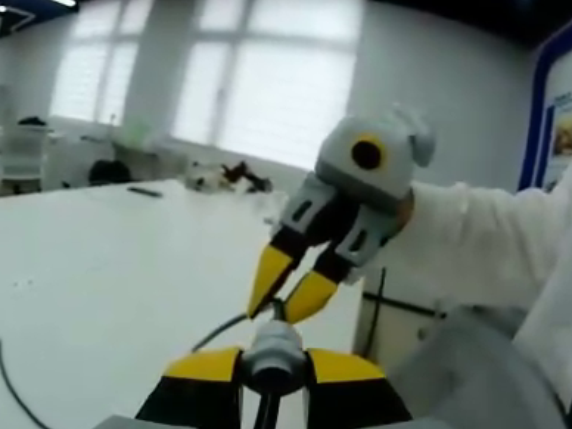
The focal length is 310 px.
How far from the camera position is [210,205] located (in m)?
1.458

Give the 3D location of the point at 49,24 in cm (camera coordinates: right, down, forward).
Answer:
(-361.1, -294.2, 309.2)

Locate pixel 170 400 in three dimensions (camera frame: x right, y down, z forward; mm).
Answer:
(-31, 52, 71)

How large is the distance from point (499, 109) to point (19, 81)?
6374 mm

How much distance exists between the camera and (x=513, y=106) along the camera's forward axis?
80.75 inches

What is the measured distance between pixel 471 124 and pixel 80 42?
4.567m

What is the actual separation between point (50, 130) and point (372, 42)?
3.398 m

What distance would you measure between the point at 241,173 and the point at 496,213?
71.63 inches

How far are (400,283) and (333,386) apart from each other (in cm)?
283.0

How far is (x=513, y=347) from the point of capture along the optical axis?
229 mm

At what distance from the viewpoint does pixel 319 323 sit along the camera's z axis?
25.65 inches

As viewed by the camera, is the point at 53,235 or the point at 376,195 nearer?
the point at 376,195

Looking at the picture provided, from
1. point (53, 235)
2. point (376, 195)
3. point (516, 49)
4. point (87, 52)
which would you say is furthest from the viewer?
point (87, 52)

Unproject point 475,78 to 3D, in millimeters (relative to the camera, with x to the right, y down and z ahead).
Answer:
(1619, -1132, 2112)

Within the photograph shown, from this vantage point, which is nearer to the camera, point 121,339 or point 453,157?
point 121,339

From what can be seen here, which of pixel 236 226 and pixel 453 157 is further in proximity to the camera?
pixel 453 157

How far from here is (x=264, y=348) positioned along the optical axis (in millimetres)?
99

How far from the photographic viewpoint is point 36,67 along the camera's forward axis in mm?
3225

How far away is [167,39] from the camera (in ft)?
8.913

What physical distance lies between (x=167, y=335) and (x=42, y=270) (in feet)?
1.095

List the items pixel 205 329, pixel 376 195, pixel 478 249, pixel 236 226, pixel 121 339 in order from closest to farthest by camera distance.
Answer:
pixel 376 195 < pixel 478 249 < pixel 121 339 < pixel 205 329 < pixel 236 226

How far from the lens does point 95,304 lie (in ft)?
1.601

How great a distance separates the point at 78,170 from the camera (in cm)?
199.0
